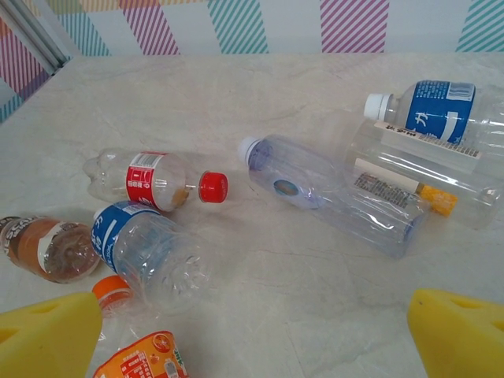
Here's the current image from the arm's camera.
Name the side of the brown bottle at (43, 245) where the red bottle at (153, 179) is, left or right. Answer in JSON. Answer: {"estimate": "right"}
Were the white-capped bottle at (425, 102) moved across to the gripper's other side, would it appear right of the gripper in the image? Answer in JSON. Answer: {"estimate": "no"}
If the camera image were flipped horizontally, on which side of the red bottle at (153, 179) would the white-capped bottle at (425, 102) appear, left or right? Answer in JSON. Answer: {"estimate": "left"}
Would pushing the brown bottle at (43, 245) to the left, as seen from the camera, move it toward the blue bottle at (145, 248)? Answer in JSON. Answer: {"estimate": "no"}
